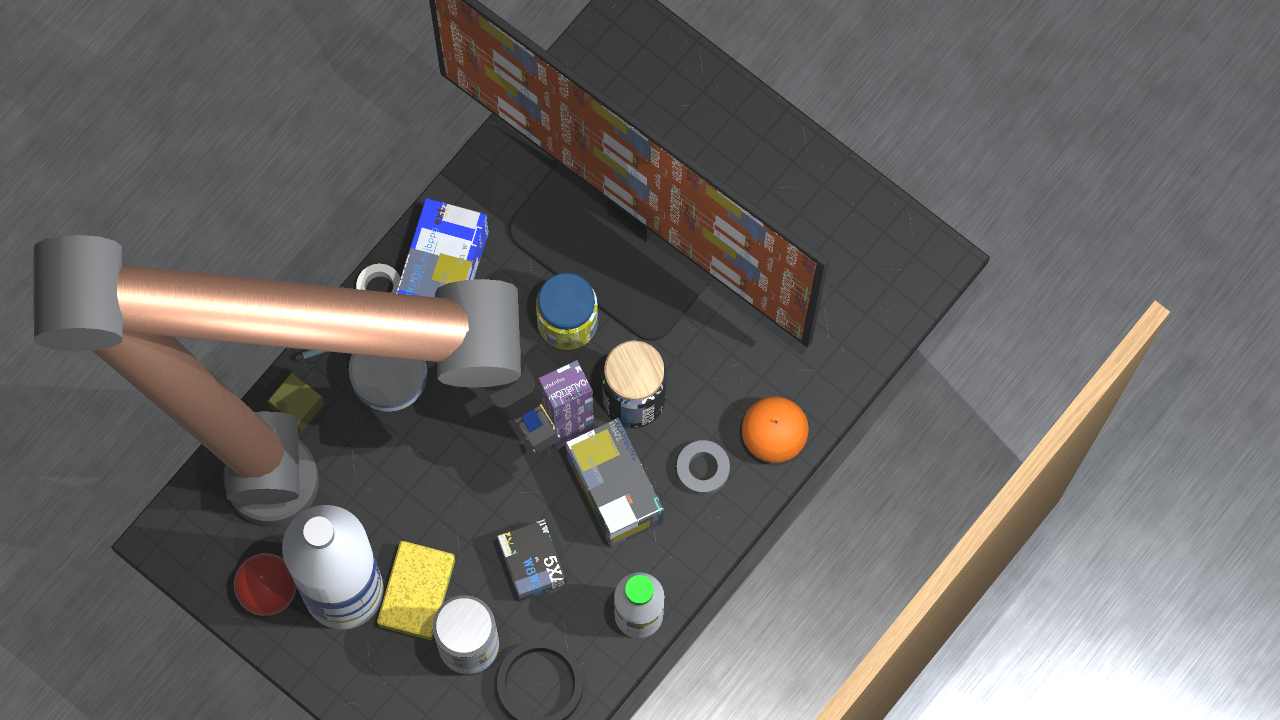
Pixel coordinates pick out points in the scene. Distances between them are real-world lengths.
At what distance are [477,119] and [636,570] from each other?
1.078m

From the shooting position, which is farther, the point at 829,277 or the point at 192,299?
the point at 829,277

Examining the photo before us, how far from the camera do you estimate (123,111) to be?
4580 millimetres

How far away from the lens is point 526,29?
4.613m

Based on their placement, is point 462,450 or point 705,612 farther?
point 705,612

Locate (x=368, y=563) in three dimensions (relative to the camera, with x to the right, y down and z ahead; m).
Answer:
(-0.280, 0.210, 3.477)

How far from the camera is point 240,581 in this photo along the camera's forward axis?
362.2 centimetres

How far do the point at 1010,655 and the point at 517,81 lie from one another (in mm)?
1260

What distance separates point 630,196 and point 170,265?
1.108 m

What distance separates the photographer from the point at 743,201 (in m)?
3.354

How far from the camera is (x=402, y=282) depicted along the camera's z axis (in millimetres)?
3691

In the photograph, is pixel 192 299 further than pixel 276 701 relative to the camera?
No

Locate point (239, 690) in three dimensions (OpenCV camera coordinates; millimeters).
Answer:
(-521, 430, 4378)

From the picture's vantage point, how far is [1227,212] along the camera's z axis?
4551 mm

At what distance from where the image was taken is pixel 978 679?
4.387 m

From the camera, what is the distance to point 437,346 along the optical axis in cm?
310.8

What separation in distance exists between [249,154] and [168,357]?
1.455 metres
